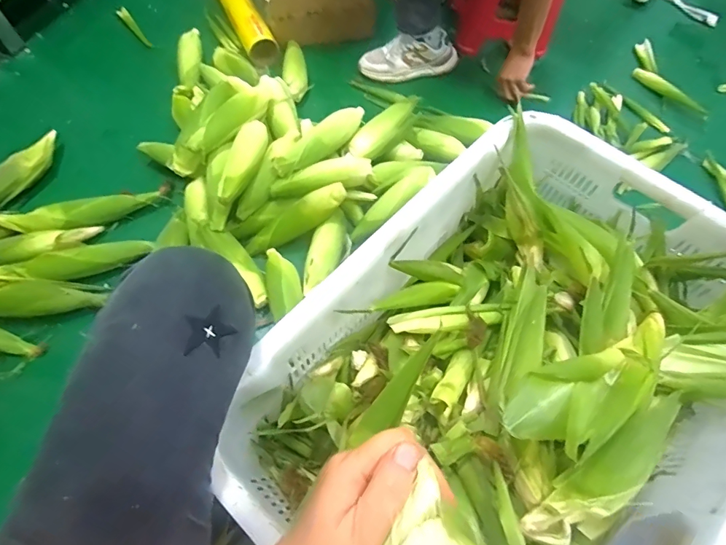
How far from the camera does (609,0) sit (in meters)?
1.396

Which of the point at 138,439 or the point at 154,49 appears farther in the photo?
the point at 154,49

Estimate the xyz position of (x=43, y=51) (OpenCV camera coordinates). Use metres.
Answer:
(-0.947, -0.656, 1.246)

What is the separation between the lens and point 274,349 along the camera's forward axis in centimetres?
47.6

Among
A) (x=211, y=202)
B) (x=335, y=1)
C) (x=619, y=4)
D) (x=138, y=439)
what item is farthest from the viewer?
(x=619, y=4)

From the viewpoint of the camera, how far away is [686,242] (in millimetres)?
615

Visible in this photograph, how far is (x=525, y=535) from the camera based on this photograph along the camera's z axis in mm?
430

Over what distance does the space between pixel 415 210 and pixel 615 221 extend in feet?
1.137

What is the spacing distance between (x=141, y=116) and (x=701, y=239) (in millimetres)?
1306

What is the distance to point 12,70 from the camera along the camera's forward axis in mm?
1201

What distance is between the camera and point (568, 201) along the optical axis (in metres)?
0.701

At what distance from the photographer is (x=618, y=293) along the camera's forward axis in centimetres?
55.6

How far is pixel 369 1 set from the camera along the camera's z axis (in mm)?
1230

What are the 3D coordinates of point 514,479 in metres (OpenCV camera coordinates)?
(0.177, 0.241, 0.491)

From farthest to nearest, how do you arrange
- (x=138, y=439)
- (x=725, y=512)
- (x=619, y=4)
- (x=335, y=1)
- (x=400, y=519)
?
(x=619, y=4), (x=335, y=1), (x=725, y=512), (x=138, y=439), (x=400, y=519)

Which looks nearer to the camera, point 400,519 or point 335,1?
point 400,519

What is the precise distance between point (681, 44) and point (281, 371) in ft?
5.213

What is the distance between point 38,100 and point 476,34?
1.222 meters

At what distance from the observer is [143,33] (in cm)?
128.9

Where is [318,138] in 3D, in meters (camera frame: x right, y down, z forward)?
(-0.097, -0.290, 0.912)

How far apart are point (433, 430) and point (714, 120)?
122.8cm

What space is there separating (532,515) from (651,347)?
241mm
